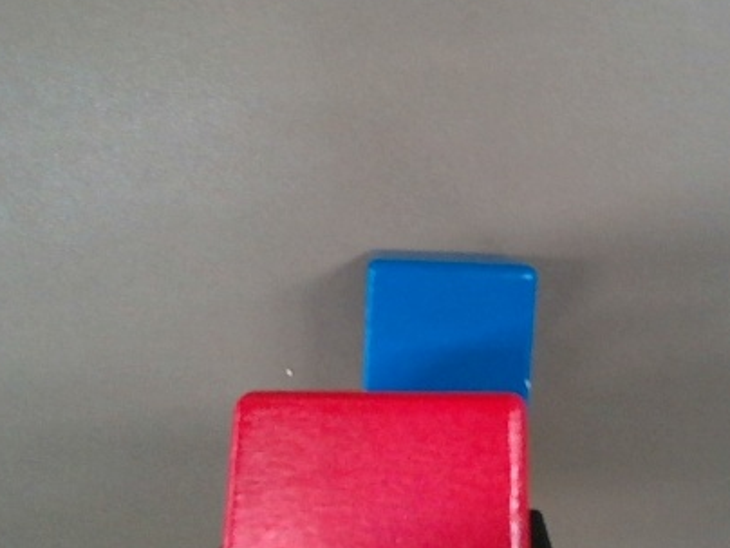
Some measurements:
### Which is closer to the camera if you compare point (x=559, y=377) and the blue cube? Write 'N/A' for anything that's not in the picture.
The blue cube

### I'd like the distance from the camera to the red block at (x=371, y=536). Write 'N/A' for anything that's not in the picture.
Approx. 11.7 cm

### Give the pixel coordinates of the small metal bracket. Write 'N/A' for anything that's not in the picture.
N/A

